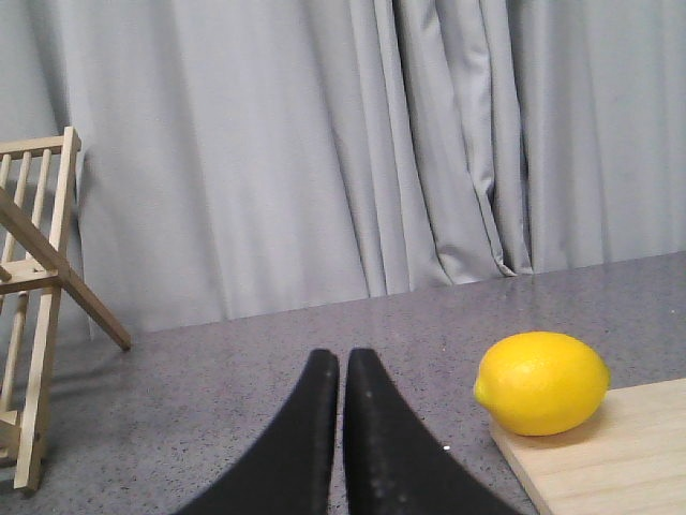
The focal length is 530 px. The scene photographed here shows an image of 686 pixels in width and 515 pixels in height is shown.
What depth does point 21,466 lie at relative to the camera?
1.299 feet

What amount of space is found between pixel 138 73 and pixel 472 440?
0.55 metres

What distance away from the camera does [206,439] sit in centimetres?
44.0

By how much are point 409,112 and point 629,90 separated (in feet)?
1.04

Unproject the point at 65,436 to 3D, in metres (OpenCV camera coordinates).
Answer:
(-0.248, 0.179, 0.476)

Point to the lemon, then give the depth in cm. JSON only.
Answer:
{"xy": [541, 382], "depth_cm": 32.7}

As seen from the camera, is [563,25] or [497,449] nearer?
[497,449]

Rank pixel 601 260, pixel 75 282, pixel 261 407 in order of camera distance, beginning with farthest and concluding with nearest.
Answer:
pixel 601 260 > pixel 75 282 > pixel 261 407

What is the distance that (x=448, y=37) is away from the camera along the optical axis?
676mm

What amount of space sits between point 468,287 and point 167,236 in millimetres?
407

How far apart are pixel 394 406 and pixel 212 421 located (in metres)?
0.42

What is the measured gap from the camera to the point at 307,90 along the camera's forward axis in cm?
67.1

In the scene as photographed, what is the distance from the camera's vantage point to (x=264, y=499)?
6.3 cm

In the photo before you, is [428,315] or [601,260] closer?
[428,315]

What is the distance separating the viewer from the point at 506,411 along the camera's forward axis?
0.33 m

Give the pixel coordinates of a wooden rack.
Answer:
(38, 311)

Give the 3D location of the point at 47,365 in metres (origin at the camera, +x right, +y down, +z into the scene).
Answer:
(-0.251, 0.110, 0.452)

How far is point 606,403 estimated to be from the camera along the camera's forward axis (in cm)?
38.3

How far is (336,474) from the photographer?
372 millimetres
